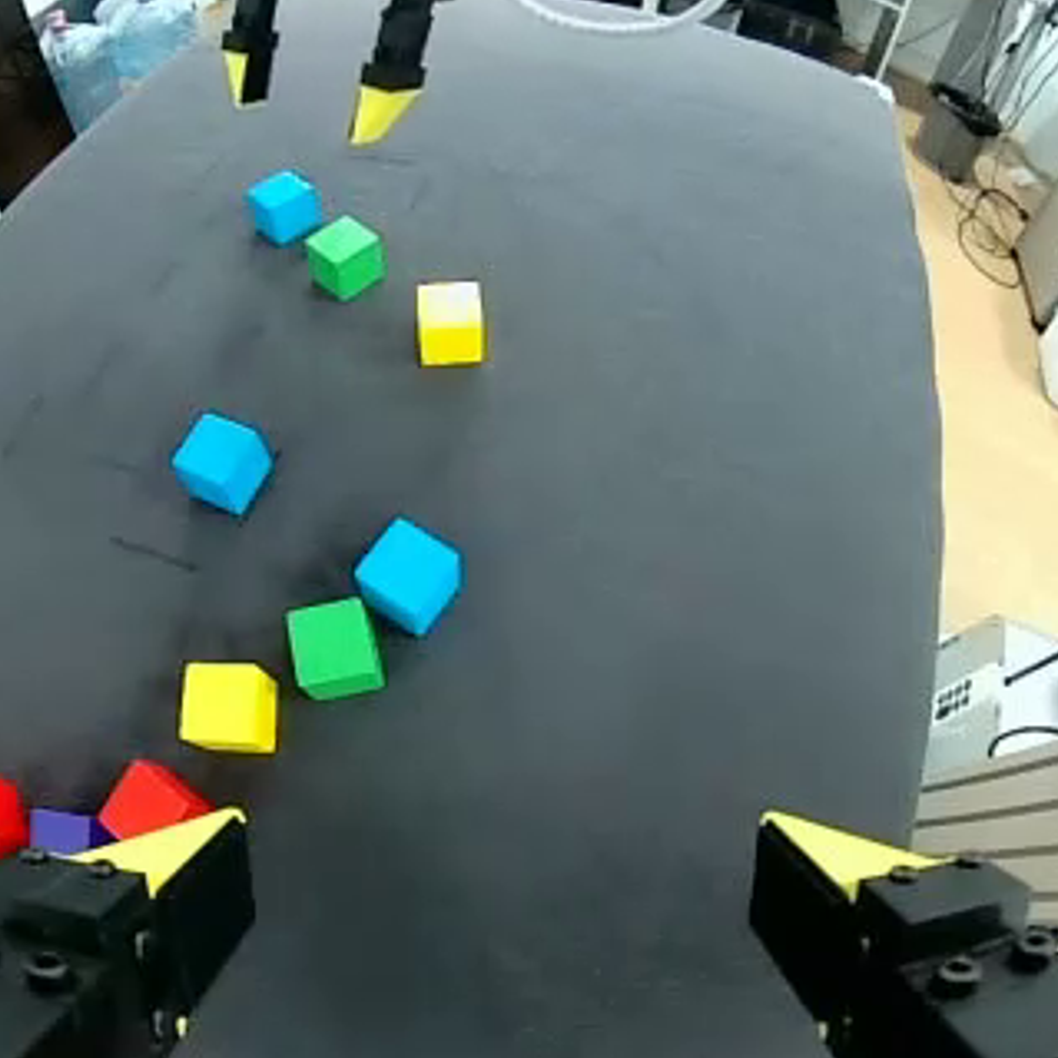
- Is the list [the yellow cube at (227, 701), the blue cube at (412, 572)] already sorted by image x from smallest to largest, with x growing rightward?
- Yes.
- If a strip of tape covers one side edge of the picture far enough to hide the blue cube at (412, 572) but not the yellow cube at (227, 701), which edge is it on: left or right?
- Right.
